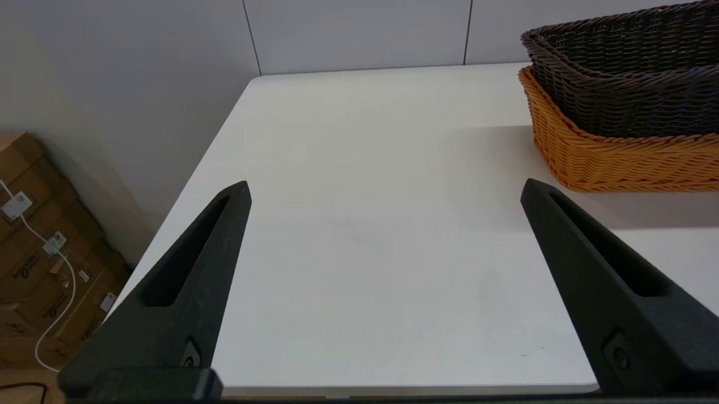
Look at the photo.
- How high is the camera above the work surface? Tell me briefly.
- The camera is 276mm above the work surface.
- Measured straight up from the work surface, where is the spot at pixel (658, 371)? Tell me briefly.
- The spot at pixel (658, 371) is 206mm above the work surface.
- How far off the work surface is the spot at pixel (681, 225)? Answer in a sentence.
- Relative to the work surface, the height of the spot at pixel (681, 225) is 0mm.
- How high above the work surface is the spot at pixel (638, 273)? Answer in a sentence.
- Relative to the work surface, the height of the spot at pixel (638, 273) is 207mm.
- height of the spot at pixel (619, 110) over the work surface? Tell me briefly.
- The spot at pixel (619, 110) is 104mm above the work surface.
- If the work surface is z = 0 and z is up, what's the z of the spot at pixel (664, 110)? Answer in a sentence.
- Relative to the work surface, the height of the spot at pixel (664, 110) is 104mm.
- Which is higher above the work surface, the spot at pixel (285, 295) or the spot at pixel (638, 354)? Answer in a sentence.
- Of the spot at pixel (285, 295) and the spot at pixel (638, 354), the spot at pixel (638, 354) is higher.
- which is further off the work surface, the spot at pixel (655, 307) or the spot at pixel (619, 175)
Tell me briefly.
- The one that's higher is the spot at pixel (655, 307).
